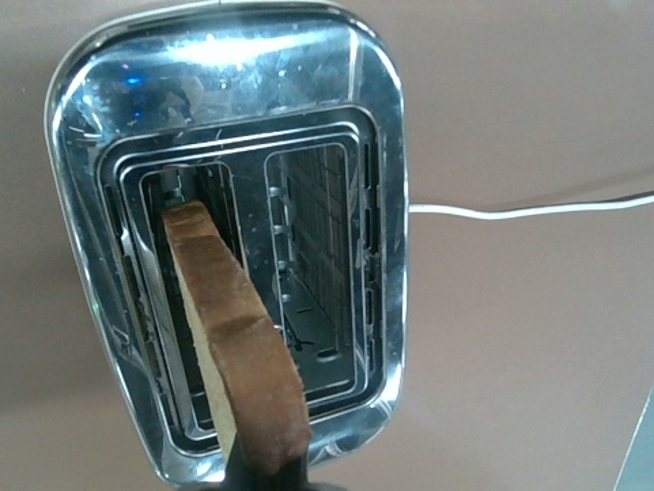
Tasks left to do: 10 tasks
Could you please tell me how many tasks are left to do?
10 tasks
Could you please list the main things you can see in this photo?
Toaster, slice of bread, white cable, dark gripper tips
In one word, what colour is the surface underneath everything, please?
Brown
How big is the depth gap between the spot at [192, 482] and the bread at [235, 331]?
13 cm.
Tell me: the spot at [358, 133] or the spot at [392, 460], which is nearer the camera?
The spot at [358, 133].
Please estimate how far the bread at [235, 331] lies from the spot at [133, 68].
11 cm.
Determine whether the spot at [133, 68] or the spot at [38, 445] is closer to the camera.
The spot at [133, 68].
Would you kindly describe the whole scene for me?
A shiny metal two-slot toaster sits on a plain brownish surface, with a white cable running off to the right. A dark gripper at the bottom of the view holds a slice of bread that is partly over the left slot. The right slot is empty.
